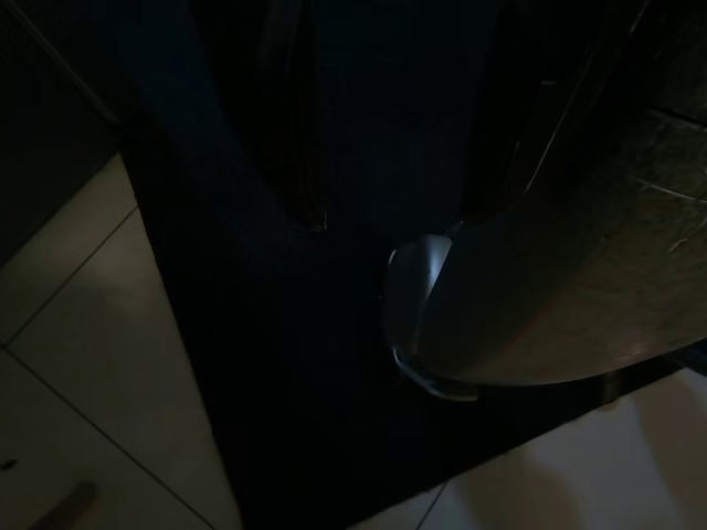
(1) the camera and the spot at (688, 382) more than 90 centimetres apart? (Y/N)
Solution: N
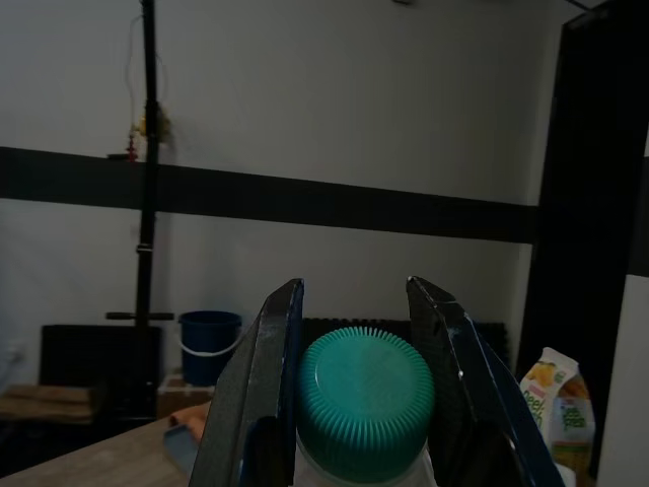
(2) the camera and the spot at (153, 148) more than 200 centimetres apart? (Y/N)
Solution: N
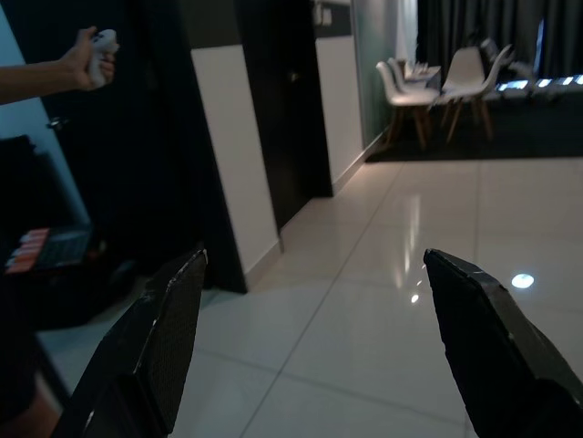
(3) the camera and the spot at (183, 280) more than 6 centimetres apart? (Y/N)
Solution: Y
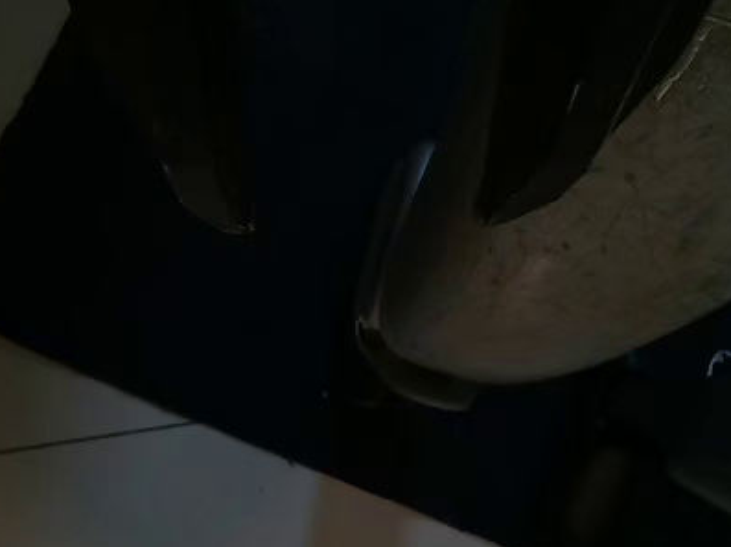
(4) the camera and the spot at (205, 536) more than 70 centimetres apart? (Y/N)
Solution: N
